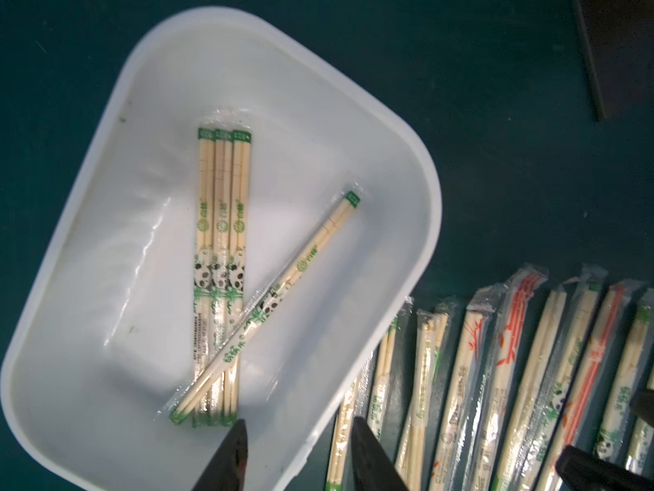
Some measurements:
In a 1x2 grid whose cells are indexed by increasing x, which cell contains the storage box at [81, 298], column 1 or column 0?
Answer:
Column 0.
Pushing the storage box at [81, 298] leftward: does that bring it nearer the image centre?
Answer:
No.
